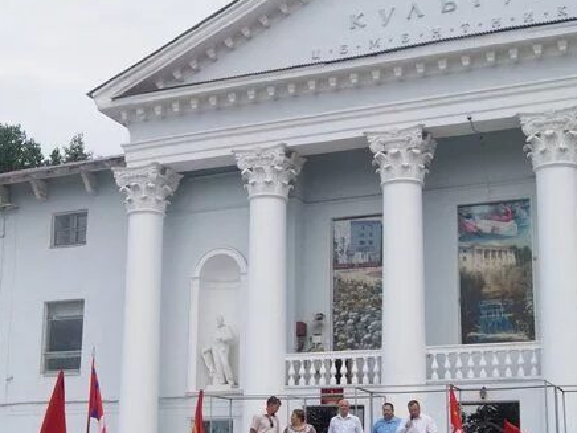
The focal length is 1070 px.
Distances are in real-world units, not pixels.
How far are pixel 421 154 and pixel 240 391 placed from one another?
6.81 m

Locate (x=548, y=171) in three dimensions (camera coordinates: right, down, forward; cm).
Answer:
(519, -89, 2170)

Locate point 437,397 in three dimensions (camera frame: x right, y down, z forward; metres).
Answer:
(3.04, 3.71, 21.89)

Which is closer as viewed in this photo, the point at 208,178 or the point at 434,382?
the point at 434,382

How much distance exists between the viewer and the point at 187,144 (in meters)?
25.5

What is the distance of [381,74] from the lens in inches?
923

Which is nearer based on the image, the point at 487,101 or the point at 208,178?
the point at 487,101

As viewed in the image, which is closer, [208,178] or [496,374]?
[496,374]

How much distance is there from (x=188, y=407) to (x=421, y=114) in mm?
8796

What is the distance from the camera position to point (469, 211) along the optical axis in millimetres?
24441

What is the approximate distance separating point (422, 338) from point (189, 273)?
22.9ft

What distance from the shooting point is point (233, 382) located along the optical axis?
25.1 m

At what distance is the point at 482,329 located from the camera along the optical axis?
23574 millimetres

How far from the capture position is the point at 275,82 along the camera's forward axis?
24.4 metres

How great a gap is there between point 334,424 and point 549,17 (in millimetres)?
9823

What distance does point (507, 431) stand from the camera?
1732 centimetres

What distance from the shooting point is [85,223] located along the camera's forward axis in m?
29.0

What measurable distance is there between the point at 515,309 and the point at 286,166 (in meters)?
6.00

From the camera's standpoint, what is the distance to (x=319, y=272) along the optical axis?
1011 inches

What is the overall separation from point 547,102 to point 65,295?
44.8 ft

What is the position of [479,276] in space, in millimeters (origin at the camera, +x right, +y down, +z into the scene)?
(4233, 1328, 23910)
